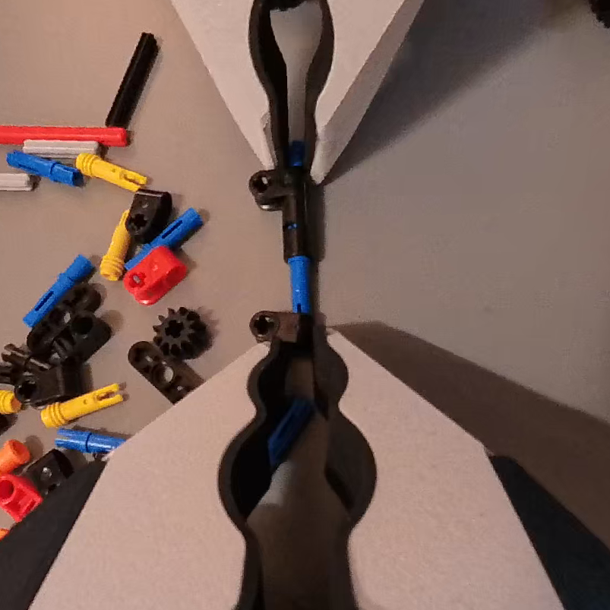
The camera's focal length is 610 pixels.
From where the picture was taken, the slim blue-and-black axle assembly @ column 298, row 252 is about 6.2 inches away.
For point column 188, row 504 versus point column 598, row 274, closer to the camera is point column 188, row 504.
By my estimate, point column 113, row 62 is 7.8 inches from the camera.
The 3D distance between point column 248, row 25 and the slim blue-and-black axle assembly @ column 298, row 252 comes to 1.9 inches.
From the lens, point column 327, row 339 is about 5.0 inches away.
A string stretched from point column 598, row 274 to point column 440, row 577 would measure 4.1 inches.
Comparing how far point column 508, row 138 and point column 440, row 577 are from the camera, the nearer is point column 440, row 577.
From where the picture was taken, point column 248, row 25 is about 5.4 inches away.
